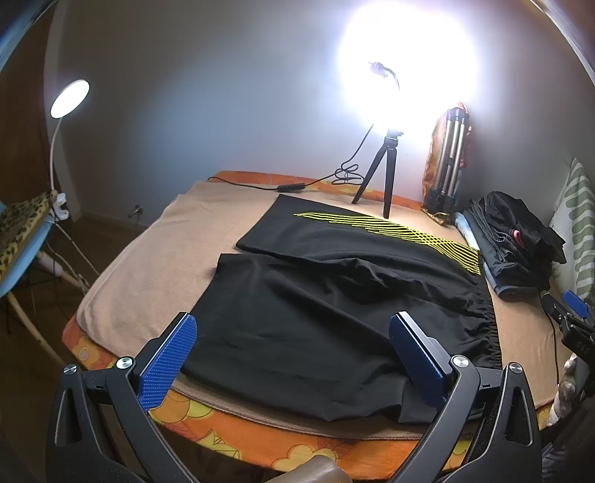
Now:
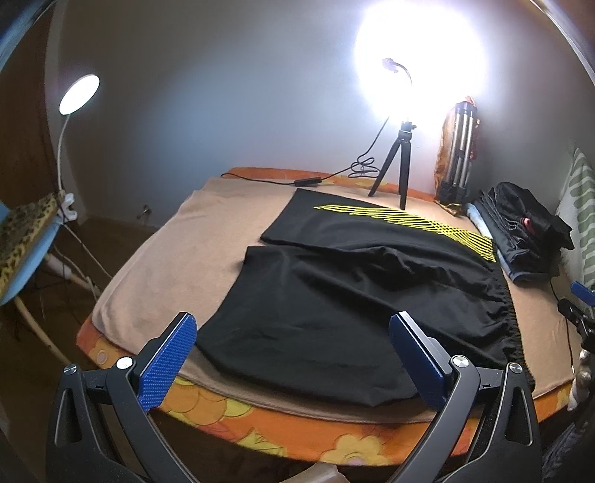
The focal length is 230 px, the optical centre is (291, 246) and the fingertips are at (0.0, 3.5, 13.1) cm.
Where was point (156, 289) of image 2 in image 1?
[134, 292]
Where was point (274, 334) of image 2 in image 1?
[237, 343]
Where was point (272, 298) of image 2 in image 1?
[240, 307]
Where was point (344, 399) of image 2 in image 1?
[300, 411]
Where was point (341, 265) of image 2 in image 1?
[312, 276]
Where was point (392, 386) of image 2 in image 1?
[351, 403]
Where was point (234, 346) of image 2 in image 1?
[199, 352]
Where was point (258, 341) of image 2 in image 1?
[222, 349]
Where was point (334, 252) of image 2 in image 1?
[306, 262]
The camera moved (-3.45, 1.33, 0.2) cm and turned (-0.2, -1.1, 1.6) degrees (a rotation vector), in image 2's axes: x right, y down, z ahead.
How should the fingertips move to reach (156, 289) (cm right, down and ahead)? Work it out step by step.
Match in image 1: (134, 292)
Lens distortion: too large to triangulate
Estimated depth ≈ 28.6 cm
Right of the camera ≈ -19.6 cm
Down from the camera ≈ 6.2 cm
Offset = (right, down, depth) - fingertips = (-19.6, 6.2, 28.6) - (0.0, 3.5, 13.1) = (-19.6, 2.7, 15.5) cm
If I closed now, would that point be between the fingertips? no
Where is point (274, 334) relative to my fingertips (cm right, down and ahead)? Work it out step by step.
Match in image 1: (237, 343)
Lens distortion: too large to triangulate
Estimated depth ≈ 23.8 cm
Right of the camera ≈ -1.9 cm
Down from the camera ≈ 9.7 cm
Offset = (right, down, depth) - fingertips = (-1.9, 9.7, 23.8) - (0.0, 3.5, 13.1) = (-1.9, 6.2, 10.7) cm
If I closed now, would that point be between the fingertips? no
